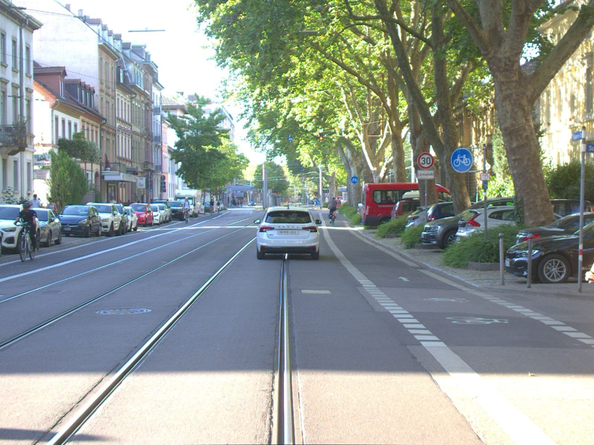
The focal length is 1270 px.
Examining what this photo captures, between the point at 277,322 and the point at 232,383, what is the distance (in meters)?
5.42

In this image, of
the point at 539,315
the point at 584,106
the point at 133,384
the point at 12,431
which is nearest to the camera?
the point at 12,431

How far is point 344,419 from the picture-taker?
9074 mm

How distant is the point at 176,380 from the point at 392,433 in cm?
314

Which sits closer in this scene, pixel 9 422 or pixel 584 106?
pixel 9 422

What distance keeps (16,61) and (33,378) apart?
61207mm

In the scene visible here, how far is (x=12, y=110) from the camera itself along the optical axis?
68643 mm

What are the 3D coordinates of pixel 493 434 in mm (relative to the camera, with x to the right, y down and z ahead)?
(1314, 1415, 8535)

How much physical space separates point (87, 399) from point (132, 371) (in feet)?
4.68

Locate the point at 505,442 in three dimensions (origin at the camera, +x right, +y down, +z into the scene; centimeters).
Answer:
(136, 143, 832)

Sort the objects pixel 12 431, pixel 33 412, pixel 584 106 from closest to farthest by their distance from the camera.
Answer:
pixel 12 431
pixel 33 412
pixel 584 106

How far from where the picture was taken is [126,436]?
8437 millimetres

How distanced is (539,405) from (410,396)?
3.29ft

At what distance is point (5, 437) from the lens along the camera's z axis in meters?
8.37

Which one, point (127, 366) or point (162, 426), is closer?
point (162, 426)

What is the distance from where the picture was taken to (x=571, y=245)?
25.5 meters

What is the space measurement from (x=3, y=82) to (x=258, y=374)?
58.1m

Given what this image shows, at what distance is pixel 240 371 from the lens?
11.7m

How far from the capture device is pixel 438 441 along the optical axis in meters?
8.22

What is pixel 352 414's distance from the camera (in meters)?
9.17

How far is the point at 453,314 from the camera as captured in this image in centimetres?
1776

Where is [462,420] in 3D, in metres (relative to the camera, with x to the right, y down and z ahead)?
(1.18, 1.40, 9.04)

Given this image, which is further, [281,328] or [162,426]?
[281,328]
